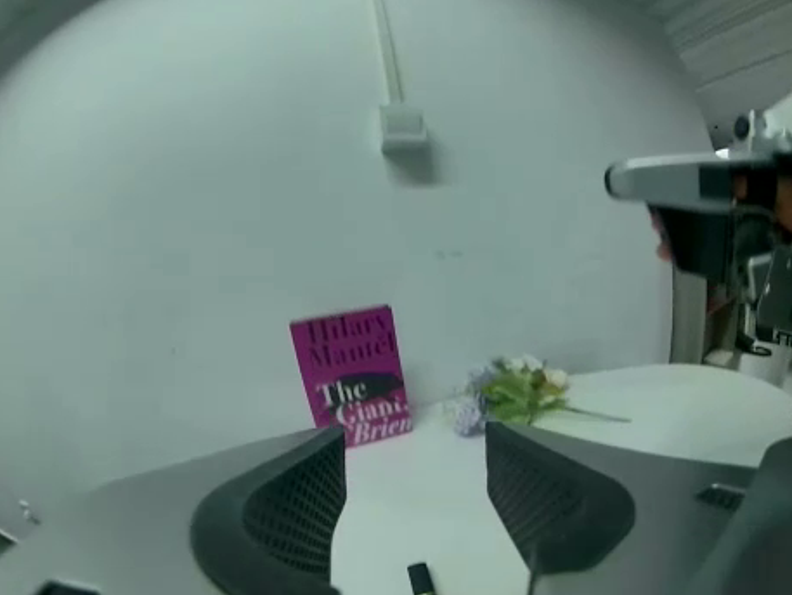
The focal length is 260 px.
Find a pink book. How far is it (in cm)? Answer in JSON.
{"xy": [350, 372], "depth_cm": 40.3}
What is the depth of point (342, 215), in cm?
46.2
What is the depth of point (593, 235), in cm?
61.3
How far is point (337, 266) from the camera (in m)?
0.467
